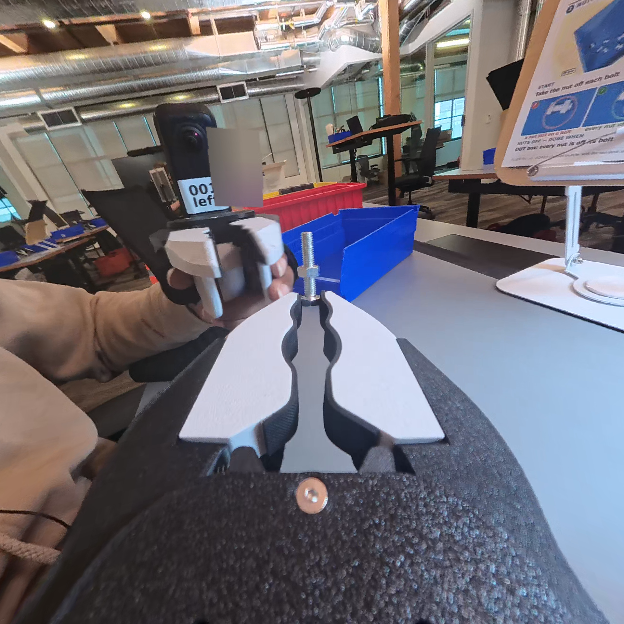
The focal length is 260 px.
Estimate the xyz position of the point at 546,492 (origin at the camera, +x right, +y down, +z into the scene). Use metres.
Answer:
(0.157, 0.121, 0.176)

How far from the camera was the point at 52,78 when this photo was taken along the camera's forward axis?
12.631ft

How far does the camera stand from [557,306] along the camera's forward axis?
33.4 cm

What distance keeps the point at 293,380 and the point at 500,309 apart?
0.382 m

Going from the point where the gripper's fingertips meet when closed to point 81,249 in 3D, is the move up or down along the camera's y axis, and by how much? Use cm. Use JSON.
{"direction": "up", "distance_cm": 85.8}

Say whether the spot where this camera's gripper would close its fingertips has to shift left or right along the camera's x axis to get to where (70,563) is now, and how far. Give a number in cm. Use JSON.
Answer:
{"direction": "left", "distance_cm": 4.1}

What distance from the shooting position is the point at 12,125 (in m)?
4.963

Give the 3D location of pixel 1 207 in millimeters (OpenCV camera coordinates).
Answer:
(-5876, -1977, 4953)

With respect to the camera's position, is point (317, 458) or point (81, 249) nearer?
point (317, 458)

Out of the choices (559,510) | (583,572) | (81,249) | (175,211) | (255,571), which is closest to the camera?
(255,571)

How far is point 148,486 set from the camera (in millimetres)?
54

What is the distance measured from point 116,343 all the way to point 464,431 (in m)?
0.411

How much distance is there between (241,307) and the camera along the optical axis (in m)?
0.223

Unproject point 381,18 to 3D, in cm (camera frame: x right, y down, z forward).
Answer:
(92.4, -389.6, 346.9)

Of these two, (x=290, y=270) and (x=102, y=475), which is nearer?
(x=102, y=475)

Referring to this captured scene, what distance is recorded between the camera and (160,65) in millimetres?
4218

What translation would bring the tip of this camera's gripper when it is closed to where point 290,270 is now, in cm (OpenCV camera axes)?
(-1.7, -2.5, 6.6)

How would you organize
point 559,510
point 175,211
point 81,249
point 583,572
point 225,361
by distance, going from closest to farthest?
point 225,361 < point 583,572 < point 559,510 < point 175,211 < point 81,249

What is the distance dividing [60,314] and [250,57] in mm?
6254

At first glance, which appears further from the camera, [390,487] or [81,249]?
[81,249]

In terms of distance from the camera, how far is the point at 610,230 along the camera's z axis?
217.7cm

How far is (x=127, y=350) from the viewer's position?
0.354 meters

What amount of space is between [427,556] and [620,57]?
0.472 metres

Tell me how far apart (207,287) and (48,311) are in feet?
0.986

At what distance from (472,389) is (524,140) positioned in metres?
0.334

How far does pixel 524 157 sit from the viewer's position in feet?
1.123

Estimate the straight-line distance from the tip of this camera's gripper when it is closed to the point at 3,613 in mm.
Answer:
270
